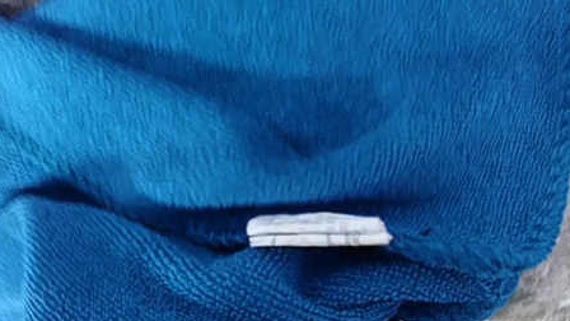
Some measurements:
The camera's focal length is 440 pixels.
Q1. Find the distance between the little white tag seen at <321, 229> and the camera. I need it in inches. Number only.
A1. 3.5

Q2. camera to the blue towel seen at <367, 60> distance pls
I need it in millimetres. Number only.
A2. 92

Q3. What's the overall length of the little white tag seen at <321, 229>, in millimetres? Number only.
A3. 30

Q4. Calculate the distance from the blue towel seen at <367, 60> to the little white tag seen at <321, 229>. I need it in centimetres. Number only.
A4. 3.7

